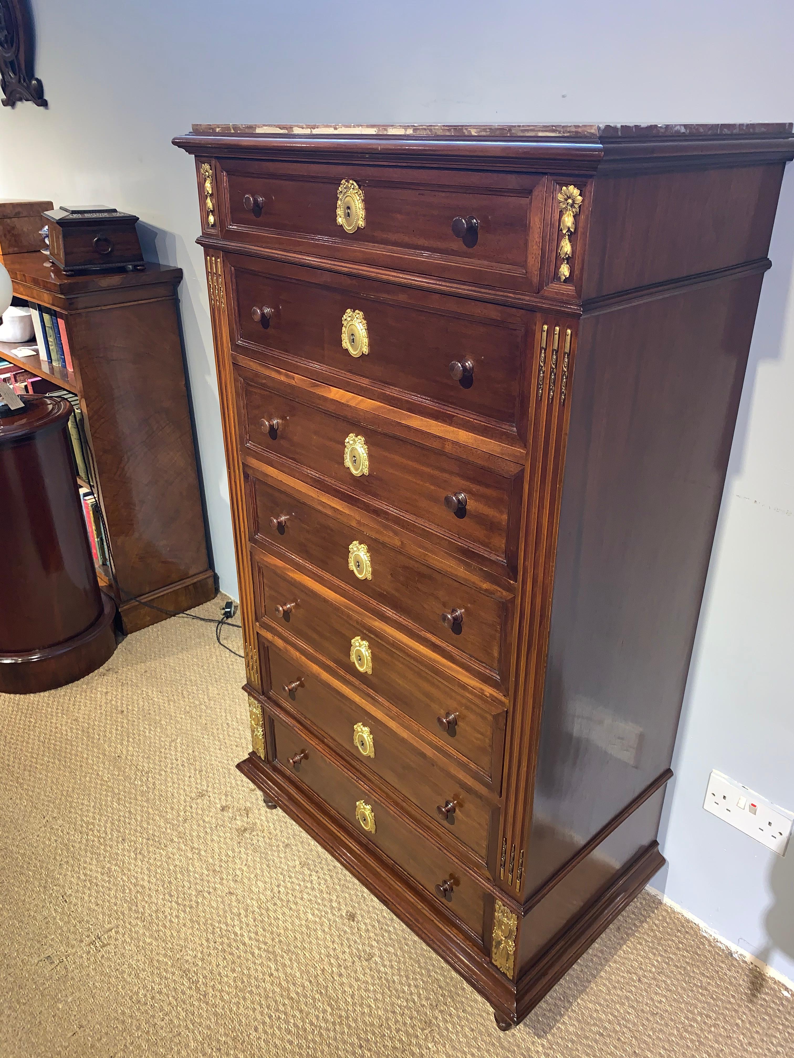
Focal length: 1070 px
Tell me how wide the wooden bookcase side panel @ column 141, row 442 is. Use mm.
272
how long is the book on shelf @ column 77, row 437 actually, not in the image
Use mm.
282
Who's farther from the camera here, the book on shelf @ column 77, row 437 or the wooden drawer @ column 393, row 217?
book on shelf
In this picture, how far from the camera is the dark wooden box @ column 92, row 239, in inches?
110.5
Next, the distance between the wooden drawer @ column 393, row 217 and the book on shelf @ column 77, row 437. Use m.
1.564
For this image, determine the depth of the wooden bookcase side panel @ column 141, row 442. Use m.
2.967
